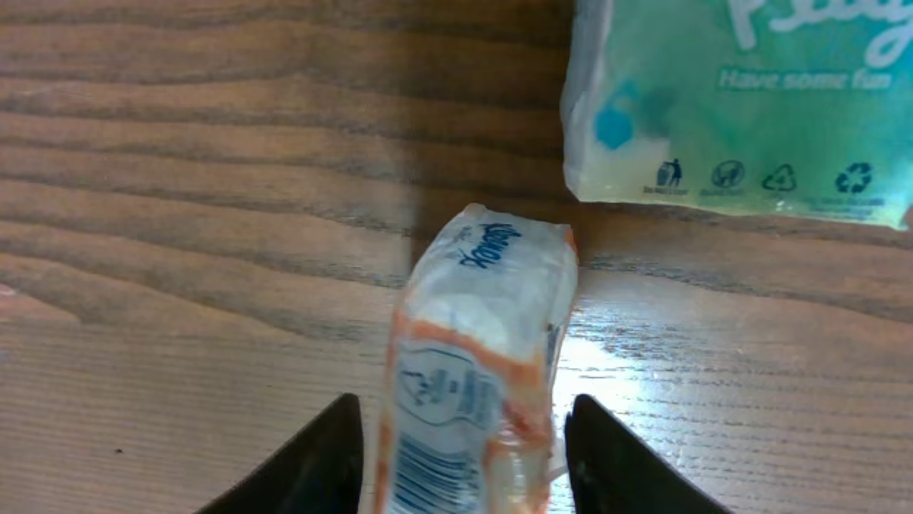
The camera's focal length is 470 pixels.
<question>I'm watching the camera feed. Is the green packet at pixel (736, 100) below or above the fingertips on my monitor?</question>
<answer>above</answer>
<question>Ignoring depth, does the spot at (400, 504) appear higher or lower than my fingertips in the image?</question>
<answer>lower</answer>
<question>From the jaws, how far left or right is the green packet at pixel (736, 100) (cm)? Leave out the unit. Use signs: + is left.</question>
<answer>-3.9</answer>
